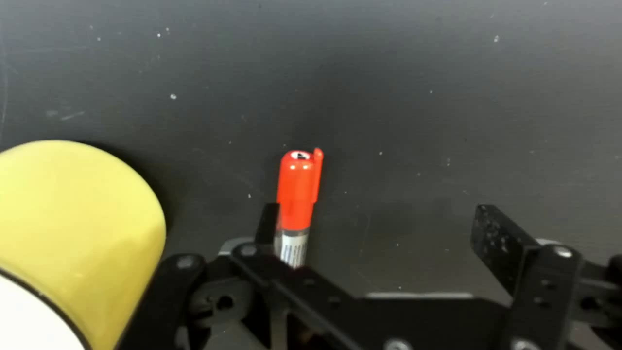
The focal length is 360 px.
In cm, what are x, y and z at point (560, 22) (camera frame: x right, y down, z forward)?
(10.9, -6.8, 15.7)

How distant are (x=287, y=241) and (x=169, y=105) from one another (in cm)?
8.6

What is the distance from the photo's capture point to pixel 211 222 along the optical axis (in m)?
0.19

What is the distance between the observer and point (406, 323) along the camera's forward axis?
3.27 inches

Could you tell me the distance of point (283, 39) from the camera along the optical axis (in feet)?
0.51

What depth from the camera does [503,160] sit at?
185 mm

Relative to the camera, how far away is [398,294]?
221 millimetres

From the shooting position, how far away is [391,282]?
8.54 inches

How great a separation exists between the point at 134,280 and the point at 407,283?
0.15m

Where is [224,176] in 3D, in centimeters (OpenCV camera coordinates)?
(-4.5, 0.0, 18.2)

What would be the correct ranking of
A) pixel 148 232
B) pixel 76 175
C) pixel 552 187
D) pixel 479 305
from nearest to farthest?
pixel 479 305 → pixel 76 175 → pixel 148 232 → pixel 552 187

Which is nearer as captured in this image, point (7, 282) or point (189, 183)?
point (7, 282)

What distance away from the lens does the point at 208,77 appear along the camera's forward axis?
0.16m

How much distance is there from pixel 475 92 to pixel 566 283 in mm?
102

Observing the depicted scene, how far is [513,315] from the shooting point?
78 millimetres

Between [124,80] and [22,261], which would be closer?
[22,261]

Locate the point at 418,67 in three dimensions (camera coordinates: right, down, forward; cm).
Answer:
(4.8, -5.0, 16.3)

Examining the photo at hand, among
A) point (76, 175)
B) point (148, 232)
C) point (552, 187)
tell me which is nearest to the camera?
point (76, 175)

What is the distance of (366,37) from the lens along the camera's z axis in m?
0.16

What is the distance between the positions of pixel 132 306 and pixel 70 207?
4.5 cm

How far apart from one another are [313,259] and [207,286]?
0.10 m

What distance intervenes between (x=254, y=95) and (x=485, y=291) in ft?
0.60
